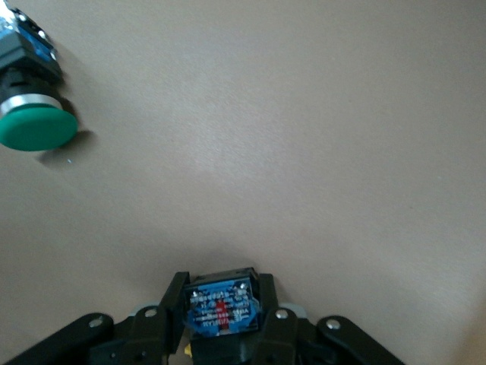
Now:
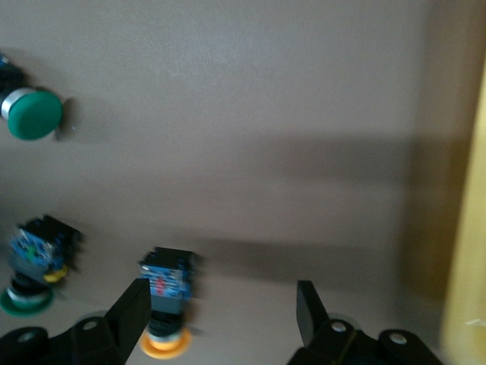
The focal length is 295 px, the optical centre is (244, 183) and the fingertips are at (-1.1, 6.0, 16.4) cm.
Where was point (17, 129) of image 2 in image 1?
[4, 133]
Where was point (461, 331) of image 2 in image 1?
out of view
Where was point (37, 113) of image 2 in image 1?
[42, 128]
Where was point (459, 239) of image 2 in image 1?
out of view
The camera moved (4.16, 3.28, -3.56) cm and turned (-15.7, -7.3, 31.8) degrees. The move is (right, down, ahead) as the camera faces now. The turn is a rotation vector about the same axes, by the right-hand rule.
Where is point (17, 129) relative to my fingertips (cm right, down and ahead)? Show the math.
Match in image 1: (4, 133)
Lens distortion: small
With the camera's turn undone = (4, 133) rotated by (15.7, 7.3, -31.8) degrees = (43, 177)
Shift in y = 177 − 129 = 48 px
Pixels from centre = 177 − 183 = -6 px
Depth = (focal length × move down − pixels from centre × move ahead) ÷ shift = (295 × 3.28 − (-6) × (-3.56)) ÷ 48 = (967.6 − 21.36) ÷ 48 = 946.24 ÷ 48 = 19.7 cm
Right of the camera ≈ -15.4 cm
Down from the camera ≈ -3.7 cm
From the fingertips = (right, down, depth) − fingertips = (-15.4, -3.7, 19.7) − (-1.1, 6.0, 16.4) = (-14.3, -9.7, 3.3) cm
Would closing now pinch that exact spot? no
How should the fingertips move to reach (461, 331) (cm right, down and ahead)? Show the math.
Match in image 1: out of view, so can't triangulate
Estimated depth ≈ 18.8 cm
Right of the camera ≈ 14.0 cm
Down from the camera ≈ 9.6 cm
From the fingertips = (right, down, depth) − fingertips = (14.0, 9.6, 18.8) − (-1.1, 6.0, 16.4) = (15.1, 3.6, 2.4) cm
Would closing now pinch that exact spot? no
